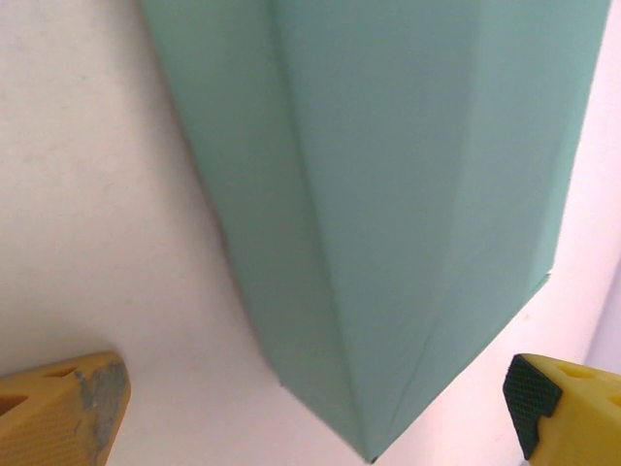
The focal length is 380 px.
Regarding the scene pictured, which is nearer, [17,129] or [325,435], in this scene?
[17,129]

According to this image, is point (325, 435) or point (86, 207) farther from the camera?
point (325, 435)

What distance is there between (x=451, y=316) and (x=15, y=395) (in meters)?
0.10

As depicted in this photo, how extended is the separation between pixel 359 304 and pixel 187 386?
6.5 cm

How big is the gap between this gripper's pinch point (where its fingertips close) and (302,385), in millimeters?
21

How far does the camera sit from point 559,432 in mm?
75

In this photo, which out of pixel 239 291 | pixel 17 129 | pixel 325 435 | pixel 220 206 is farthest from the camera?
pixel 325 435

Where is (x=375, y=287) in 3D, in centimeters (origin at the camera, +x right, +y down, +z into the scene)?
(1.3, 1.1, 7.7)

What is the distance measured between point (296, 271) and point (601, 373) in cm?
6.8

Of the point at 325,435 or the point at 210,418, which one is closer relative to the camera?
the point at 210,418

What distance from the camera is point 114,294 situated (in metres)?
0.09

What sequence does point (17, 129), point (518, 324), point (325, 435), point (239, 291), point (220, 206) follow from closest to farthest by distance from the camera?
point (17, 129), point (220, 206), point (239, 291), point (325, 435), point (518, 324)

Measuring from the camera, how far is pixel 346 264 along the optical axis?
6.9 centimetres

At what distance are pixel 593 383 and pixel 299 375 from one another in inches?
2.72

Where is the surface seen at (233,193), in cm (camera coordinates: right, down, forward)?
(-1.7, -0.8, 7.9)

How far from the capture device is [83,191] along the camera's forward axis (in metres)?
0.08

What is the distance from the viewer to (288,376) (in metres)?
0.12

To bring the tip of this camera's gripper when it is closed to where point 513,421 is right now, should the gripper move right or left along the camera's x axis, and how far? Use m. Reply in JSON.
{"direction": "right", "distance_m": 0.048}

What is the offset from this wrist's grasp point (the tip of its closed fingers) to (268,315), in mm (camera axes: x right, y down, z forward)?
(-13, -13, 8)

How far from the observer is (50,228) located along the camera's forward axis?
7.5cm

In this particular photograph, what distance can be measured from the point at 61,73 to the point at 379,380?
92mm

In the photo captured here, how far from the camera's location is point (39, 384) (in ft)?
0.24

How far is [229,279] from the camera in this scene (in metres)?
0.11

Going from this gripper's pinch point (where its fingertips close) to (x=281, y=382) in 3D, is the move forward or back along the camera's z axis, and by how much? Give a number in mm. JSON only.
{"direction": "forward", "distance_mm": 36}

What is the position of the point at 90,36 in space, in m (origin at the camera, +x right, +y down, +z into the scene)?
(-0.041, -0.036, 0.068)

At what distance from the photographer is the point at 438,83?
6.9 centimetres
